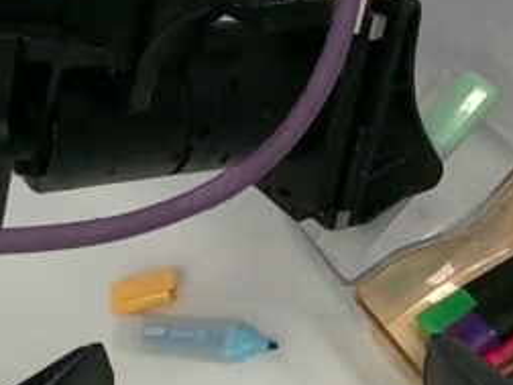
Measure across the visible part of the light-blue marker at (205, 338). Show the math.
True size ≈ 8.4 cm
Opposite edges: (141, 336), (275, 342)
Size in pixels = sqrt((275 - 141)^2 + (342 - 336)^2) = 134 px
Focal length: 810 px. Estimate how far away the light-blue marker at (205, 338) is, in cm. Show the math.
Distance = focal length * true size / size in pixels = 810 * 8.4 / 134 = 50.8 cm
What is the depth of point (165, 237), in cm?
53.5
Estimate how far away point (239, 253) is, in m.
0.520
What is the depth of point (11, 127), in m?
0.236
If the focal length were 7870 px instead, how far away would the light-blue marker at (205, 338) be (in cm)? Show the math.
Distance = focal length * true size / size in pixels = 7870 * 8.4 / 134 = 493.3 cm
